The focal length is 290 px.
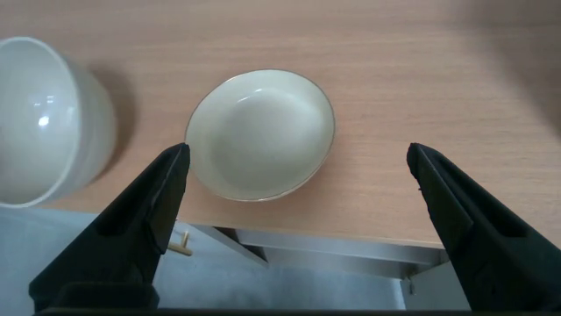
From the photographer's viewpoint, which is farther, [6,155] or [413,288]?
[413,288]

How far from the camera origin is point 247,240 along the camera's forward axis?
61.7 centimetres

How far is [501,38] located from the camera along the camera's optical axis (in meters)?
0.29

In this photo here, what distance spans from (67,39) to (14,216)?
1.254ft

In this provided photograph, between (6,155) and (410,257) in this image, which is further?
(410,257)

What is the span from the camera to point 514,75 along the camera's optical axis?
26.3cm

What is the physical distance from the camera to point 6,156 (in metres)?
0.28

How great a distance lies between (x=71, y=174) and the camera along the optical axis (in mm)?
244

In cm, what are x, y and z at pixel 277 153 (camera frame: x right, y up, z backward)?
(-0.2, 0.5, -27.8)

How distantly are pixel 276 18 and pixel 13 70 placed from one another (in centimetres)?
29.5

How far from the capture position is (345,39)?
0.33 meters

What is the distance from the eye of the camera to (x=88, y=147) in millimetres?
256

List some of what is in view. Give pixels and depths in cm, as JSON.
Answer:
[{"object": "large bowl", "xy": [44, 118], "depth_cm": 31.6}, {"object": "smaller shallow cream bowl", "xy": [261, 132], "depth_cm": 29.0}]

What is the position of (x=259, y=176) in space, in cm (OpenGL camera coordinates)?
(-1.8, -1.8, -26.7)

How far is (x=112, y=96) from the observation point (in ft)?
1.18

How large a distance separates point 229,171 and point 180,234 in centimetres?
22.3

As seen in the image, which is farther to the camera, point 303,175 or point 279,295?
point 279,295

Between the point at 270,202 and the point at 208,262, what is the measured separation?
2.823 feet
